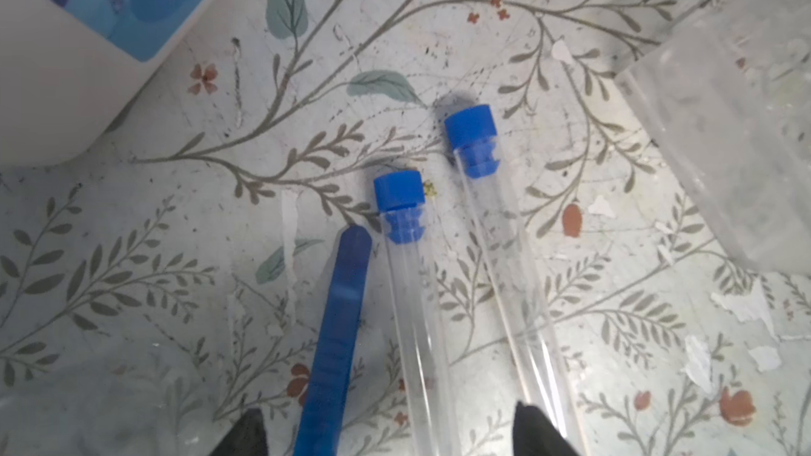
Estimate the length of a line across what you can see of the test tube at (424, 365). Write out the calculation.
Actual size ≈ 1.5 cm
Edges: (401, 369), (447, 362)
Size in pixels = √((447 - 401)² + (369 - 362)²) = 47 px
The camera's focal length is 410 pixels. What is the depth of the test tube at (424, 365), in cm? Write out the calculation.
Distance from the camera = focal length × actual size / size in pixels = 410 × 1.5 / 47 = 13.1 cm
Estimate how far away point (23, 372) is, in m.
0.13
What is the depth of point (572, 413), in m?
0.14
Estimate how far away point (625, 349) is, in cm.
13.8
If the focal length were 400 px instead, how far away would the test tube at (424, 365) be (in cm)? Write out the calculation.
Distance from the camera = focal length × actual size / size in pixels = 400 × 1.5 / 47 = 12.8 cm
